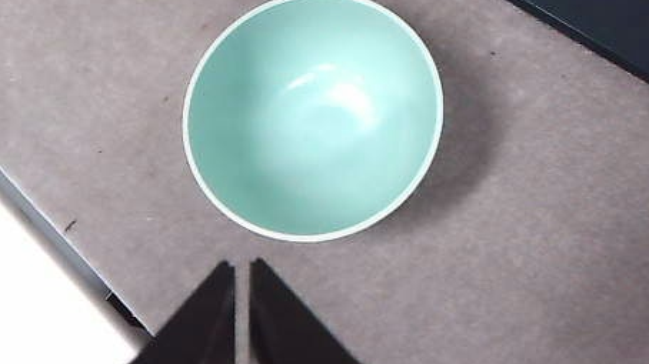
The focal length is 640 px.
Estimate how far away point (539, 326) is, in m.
0.290
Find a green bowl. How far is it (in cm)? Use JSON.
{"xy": [313, 116], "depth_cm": 34.5}
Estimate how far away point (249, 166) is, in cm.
33.7
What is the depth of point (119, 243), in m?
0.360
